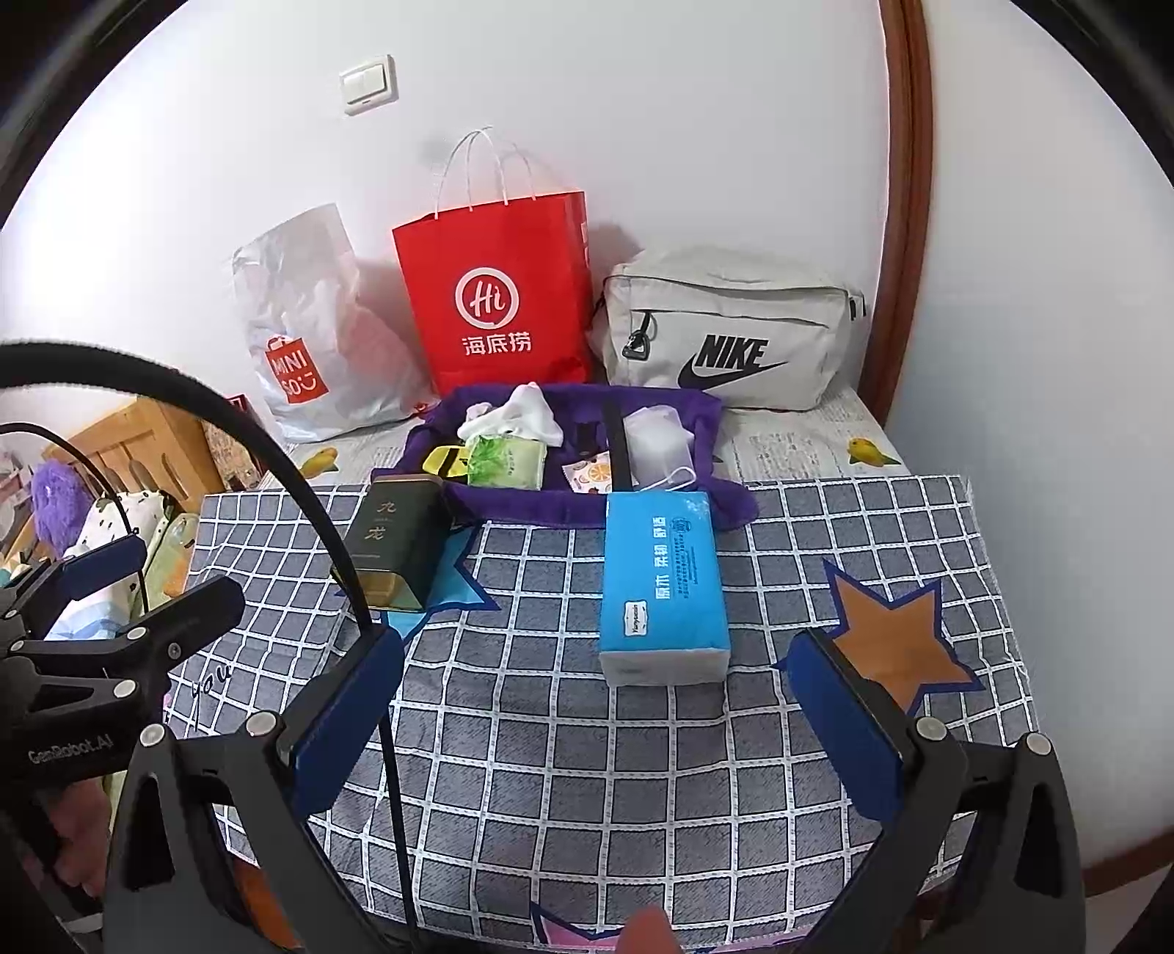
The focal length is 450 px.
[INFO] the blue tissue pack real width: 8.4 cm
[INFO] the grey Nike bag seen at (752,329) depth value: 51.6 cm
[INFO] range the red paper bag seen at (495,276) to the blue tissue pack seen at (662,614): 43.9 cm
